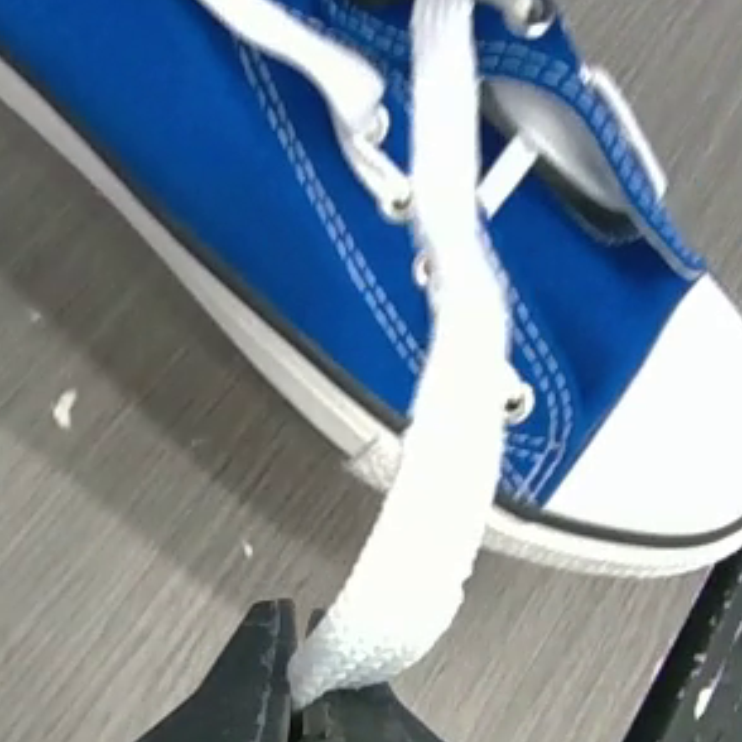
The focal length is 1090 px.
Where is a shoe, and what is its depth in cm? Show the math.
Location: (622, 402)
Opposite edges: (190, 287), (562, 22)
Size in pixels = sqrt((562 - 190)^2 + (287 - 22)^2) = 457 px
Real size ≈ 9.5 cm
Distance from the camera = focal length * real size / size in pixels = 1090 * 9.5 / 457 = 22.7 cm
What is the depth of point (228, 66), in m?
0.223
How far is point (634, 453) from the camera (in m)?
0.249
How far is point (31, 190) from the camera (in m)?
0.307
